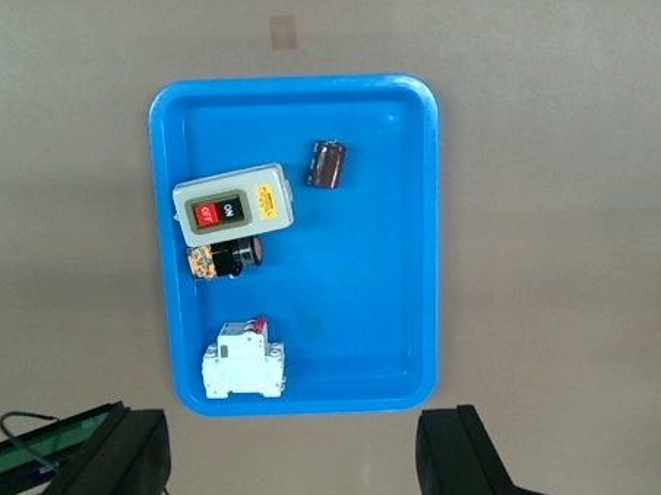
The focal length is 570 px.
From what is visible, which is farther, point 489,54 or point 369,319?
point 369,319

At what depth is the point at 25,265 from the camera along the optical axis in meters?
0.57

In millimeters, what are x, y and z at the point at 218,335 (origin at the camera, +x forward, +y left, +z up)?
(590, 116, -90)

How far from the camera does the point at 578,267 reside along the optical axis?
0.58 metres

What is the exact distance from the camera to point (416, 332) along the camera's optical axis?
0.57 m

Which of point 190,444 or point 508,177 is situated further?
point 190,444

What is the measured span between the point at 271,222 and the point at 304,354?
0.16 m

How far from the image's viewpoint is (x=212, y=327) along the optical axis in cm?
58.9

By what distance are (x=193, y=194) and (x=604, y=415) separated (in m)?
0.49

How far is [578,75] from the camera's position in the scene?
0.53m

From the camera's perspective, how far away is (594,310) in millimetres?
592

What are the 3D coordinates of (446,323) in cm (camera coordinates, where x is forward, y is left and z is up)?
(59.3, -12.1, -7.9)

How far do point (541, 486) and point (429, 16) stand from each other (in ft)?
1.71

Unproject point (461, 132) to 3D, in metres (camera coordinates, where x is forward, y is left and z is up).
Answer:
(0.544, -0.126, 0.112)

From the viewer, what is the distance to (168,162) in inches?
20.41

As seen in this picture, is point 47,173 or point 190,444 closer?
point 47,173

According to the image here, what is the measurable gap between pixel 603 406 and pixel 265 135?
0.46 metres

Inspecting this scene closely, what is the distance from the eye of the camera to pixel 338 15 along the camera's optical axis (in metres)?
0.52

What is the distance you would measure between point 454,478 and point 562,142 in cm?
49.1

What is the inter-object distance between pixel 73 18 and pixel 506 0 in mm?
402

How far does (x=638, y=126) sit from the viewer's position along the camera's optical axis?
0.55 meters
